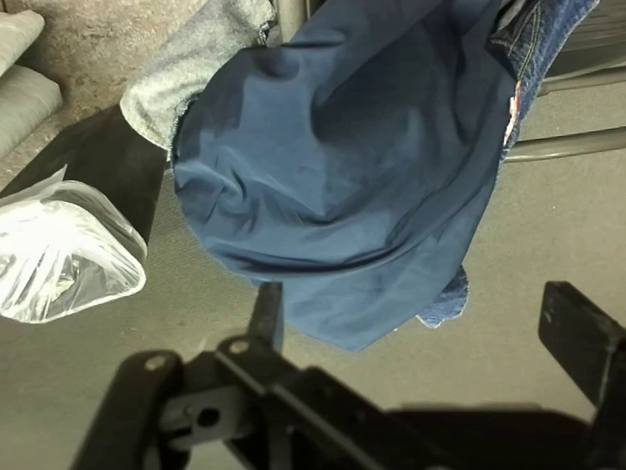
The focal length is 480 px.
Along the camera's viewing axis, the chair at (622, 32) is 0.700 m out.
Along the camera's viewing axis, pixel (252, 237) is 0.332 m out.
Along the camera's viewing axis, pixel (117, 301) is 1.872 m out.
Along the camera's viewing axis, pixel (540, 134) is 1.395 m out.
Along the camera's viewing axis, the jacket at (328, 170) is 0.295 m out.
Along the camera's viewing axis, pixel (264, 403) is 0.097 m out.
